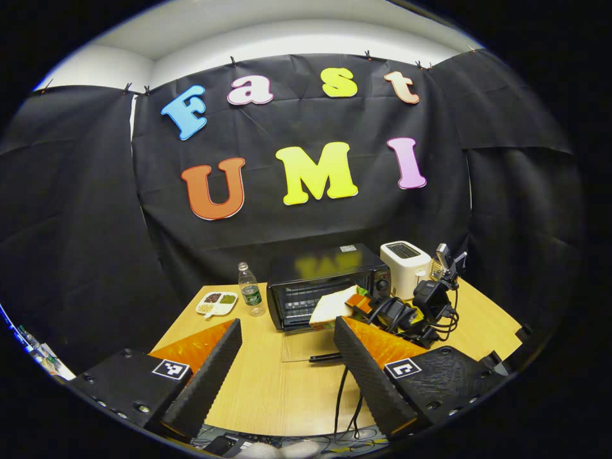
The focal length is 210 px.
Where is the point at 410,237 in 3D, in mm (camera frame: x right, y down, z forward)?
(517, 41, 906)

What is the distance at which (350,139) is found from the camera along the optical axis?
86.6cm

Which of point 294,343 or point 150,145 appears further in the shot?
point 150,145

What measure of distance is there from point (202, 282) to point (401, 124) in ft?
4.423

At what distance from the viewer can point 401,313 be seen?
29.0 centimetres

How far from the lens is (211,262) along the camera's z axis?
34.36 inches

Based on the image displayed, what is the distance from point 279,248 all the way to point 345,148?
0.611 meters

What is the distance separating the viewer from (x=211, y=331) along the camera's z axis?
10.7cm

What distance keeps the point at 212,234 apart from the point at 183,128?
623mm

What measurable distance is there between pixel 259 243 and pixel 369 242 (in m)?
0.500

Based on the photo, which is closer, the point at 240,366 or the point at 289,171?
the point at 240,366

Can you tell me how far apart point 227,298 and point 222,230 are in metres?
0.346

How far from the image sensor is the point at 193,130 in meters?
0.755

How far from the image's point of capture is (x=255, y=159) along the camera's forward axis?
839 millimetres

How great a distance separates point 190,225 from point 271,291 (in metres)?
0.600

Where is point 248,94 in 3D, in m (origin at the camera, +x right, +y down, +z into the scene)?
(-0.261, -0.750, 0.754)

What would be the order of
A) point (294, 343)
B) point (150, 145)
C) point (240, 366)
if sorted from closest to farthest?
point (240, 366) < point (294, 343) < point (150, 145)

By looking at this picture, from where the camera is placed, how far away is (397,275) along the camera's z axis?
57.3 cm

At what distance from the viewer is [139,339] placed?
0.559 m

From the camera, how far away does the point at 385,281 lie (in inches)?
18.83

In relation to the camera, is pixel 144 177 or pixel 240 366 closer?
pixel 240 366

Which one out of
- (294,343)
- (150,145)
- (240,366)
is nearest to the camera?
(240,366)

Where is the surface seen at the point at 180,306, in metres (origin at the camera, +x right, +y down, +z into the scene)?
(-0.673, 0.479, 0.878)
